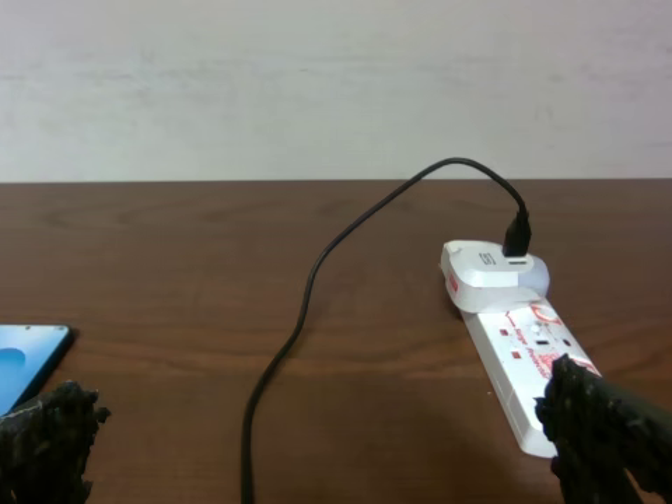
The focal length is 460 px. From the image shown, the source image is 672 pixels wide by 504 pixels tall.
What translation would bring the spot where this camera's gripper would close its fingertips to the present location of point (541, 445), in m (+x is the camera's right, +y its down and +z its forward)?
(0.124, 0.077, 0.173)

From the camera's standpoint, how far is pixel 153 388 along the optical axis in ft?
0.993

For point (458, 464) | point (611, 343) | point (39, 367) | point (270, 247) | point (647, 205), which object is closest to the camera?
point (458, 464)

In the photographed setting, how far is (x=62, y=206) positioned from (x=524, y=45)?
1.907 ft

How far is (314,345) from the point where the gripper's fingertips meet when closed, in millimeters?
252

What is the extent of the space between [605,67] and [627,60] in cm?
2.5

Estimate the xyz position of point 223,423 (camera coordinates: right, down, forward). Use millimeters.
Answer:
(-71, 108, 282)

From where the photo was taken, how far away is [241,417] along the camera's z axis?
286 mm

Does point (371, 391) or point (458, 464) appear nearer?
point (458, 464)

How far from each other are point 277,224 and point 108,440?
0.288m

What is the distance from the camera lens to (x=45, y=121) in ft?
1.811

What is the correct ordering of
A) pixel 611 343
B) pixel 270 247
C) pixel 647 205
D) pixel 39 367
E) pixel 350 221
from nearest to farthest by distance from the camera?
pixel 39 367 < pixel 611 343 < pixel 270 247 < pixel 350 221 < pixel 647 205

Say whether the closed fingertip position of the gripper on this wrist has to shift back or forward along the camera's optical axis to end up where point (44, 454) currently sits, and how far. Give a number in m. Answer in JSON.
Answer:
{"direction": "back", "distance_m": 0.020}

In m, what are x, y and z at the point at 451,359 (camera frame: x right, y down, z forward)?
(0.083, 0.078, 0.336)

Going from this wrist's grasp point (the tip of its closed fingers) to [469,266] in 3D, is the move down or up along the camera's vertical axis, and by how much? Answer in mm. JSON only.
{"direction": "up", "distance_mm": 24}

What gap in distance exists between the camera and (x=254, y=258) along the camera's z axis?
444 mm

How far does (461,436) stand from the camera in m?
0.281

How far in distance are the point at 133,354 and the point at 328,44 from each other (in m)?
0.396

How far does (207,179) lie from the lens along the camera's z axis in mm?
602

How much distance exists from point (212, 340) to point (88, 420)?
0.261 m

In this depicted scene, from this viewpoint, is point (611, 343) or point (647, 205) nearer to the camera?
point (611, 343)

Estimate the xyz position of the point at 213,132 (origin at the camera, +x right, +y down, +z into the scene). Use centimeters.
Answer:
(-15.7, -15.3, 56.9)

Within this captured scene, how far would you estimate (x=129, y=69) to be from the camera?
52.5 cm

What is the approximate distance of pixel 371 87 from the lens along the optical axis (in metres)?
0.548

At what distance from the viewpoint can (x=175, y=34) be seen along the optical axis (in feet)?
1.667

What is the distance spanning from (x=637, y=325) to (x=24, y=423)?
1.374 feet

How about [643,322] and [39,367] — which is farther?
[643,322]
